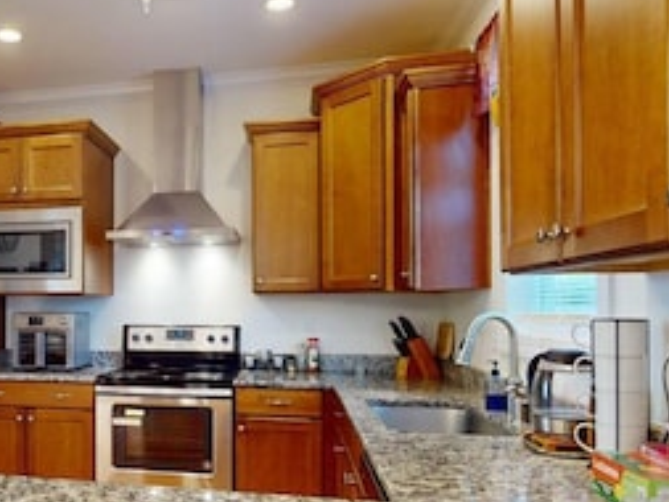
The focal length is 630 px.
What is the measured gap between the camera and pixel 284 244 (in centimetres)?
361

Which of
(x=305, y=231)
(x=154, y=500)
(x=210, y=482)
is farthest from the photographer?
(x=305, y=231)

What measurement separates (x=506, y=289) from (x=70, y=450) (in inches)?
85.9

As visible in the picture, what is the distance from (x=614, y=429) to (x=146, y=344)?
271cm

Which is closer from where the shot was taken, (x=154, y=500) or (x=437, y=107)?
(x=154, y=500)

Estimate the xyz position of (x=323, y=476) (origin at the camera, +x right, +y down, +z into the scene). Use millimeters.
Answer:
(-75, 1082, 3070)

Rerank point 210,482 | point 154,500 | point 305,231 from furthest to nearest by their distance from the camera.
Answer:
point 305,231 → point 210,482 → point 154,500

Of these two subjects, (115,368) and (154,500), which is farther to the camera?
(115,368)

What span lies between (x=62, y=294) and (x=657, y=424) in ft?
9.25

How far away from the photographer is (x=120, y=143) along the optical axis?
3.90m

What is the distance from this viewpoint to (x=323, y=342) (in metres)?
3.89

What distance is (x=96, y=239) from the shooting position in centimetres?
350

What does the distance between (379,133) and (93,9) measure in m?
1.50

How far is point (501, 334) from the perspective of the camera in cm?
314

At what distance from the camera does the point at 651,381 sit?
184 centimetres

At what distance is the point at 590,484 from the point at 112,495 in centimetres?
99

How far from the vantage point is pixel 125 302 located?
3794 millimetres

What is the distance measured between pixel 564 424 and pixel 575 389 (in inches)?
17.8

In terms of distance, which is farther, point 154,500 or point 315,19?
point 315,19

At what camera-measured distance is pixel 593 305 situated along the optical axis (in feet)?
7.67

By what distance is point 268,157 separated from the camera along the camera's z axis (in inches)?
143

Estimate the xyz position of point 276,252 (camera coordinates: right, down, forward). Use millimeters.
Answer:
(-356, 13, 3605)

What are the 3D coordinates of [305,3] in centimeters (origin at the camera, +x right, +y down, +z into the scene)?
(-19, -115, 319)
